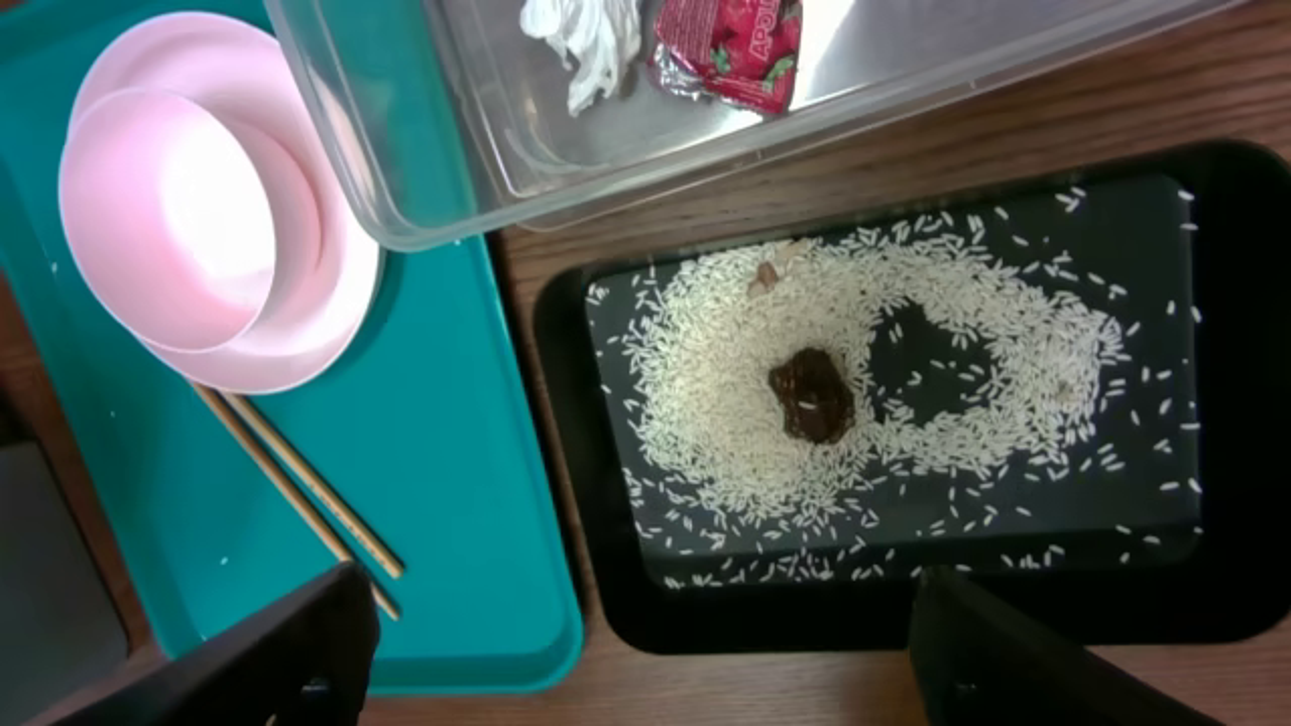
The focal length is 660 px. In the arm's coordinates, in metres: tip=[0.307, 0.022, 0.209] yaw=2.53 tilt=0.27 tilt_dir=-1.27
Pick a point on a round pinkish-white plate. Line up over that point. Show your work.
Round pinkish-white plate: pixel (190, 53)
Going straight down, the gripper lands at: (743, 318)
Offset right in the picture ≈ -0.273 m
Offset up in the picture ≈ 0.119 m
Picture right, in the arm's axes = (cos(yaw), sin(yaw)) = (cos(2.53), sin(2.53)) = (-0.819, 0.574)
Picture up, in the arm's axes = (-sin(yaw), cos(yaw)) = (-0.574, -0.819)
Move = offset right × picture right + offset up × picture up = -0.273 × (-0.819, 0.574) + 0.119 × (-0.574, -0.819) = (0.155, -0.254) m
Target = tip + move = (0.307, 0.022) + (0.155, -0.254) = (0.462, -0.232) m
Length of the move = √(0.155² + (-0.254)²) = 0.298 m
Already lined up (within 0.02 m)? 0.298 ≥ 0.02, so no
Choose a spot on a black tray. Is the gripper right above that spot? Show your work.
Black tray: pixel (1195, 593)
Going straight down, the gripper lands at: (743, 318)
Offset right in the picture ≈ 0.194 m
Offset up in the picture ≈ -0.107 m
Picture right, in the arm's axes = (cos(yaw), sin(yaw)) = (cos(2.53), sin(2.53)) = (-0.819, 0.574)
Picture up, in the arm's axes = (-sin(yaw), cos(yaw)) = (-0.574, -0.819)
Move = offset right × picture right + offset up × picture up = 0.194 × (-0.819, 0.574) + (-0.107) × (-0.574, -0.819) = (-0.097, 0.199) m
Target = tip + move = (0.307, 0.022) + (-0.097, 0.199) = (0.210, 0.221) m
Length of the move = √((-0.097)² + 0.199²) = 0.221 m
Lined up (within 0.02 m)? 0.221 ≥ 0.02, so no
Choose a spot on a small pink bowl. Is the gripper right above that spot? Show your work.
Small pink bowl: pixel (186, 194)
Going straight down, the gripper lands at: (743, 318)
Offset right in the picture ≈ -0.295 m
Offset up in the picture ≈ 0.052 m
Picture right, in the arm's axes = (cos(yaw), sin(yaw)) = (cos(2.53), sin(2.53)) = (-0.819, 0.574)
Picture up, in the arm's axes = (-sin(yaw), cos(yaw)) = (-0.574, -0.819)
Move = offset right × picture right + offset up × picture up = -0.295 × (-0.819, 0.574) + 0.052 × (-0.574, -0.819) = (0.212, -0.212) m
Target = tip + move = (0.307, 0.022) + (0.212, -0.212) = (0.519, -0.190) m
Length of the move = √(0.212² + (-0.212)²) = 0.300 m
Lined up (within 0.02 m)? 0.300 ≥ 0.02, so no
